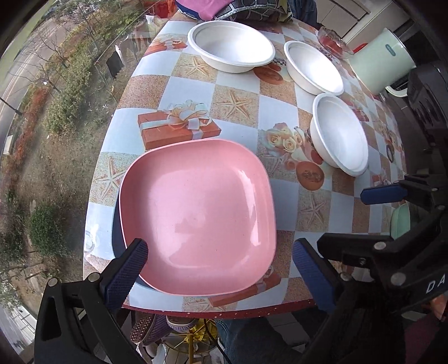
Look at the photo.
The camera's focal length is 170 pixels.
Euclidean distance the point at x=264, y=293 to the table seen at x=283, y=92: 31.3 cm
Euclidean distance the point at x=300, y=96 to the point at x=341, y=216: 22.3 cm
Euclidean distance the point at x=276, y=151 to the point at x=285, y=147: 1.8 cm
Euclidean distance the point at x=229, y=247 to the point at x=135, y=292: 13.3 cm
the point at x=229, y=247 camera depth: 16.5 cm
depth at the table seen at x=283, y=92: 24.7 cm
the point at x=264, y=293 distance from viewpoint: 19.4 cm
